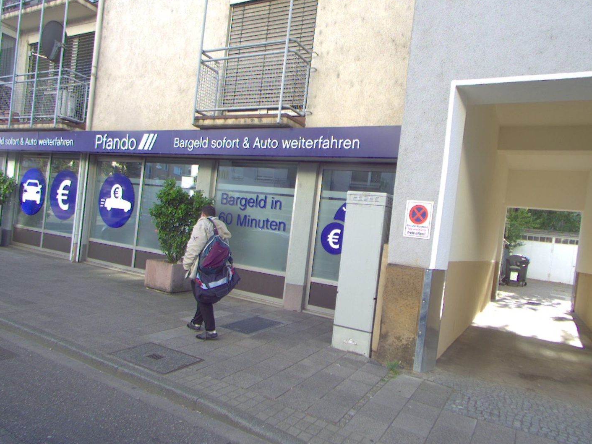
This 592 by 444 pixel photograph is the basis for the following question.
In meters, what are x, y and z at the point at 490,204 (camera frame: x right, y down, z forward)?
(4.27, -0.37, 8.97)

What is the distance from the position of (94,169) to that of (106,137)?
4.54ft

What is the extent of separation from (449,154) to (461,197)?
1051mm

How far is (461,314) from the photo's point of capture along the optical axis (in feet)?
21.5

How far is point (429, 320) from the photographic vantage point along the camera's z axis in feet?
14.8

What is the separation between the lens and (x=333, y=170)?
22.4 feet

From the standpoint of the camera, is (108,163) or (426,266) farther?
(108,163)

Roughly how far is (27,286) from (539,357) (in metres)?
8.02

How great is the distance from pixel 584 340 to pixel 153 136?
29.6 feet

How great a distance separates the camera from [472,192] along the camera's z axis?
6328 mm

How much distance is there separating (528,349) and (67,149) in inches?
393

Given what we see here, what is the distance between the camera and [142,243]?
29.7ft

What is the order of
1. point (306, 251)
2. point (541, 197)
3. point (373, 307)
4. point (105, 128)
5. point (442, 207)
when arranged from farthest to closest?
point (541, 197)
point (105, 128)
point (306, 251)
point (373, 307)
point (442, 207)

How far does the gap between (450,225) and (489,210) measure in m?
5.01

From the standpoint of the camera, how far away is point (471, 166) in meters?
5.97

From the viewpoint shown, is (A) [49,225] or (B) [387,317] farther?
(A) [49,225]

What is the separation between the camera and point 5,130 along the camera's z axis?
1074cm

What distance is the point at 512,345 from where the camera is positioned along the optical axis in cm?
653

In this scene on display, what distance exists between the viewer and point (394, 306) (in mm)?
4599

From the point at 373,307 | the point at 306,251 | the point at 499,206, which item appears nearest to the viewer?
the point at 373,307

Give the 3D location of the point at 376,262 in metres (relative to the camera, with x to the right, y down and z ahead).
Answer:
(0.96, 0.47, 4.83)

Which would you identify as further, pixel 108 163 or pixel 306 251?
pixel 108 163

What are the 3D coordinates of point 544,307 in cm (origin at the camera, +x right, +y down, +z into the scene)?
(785, 259, 1267)
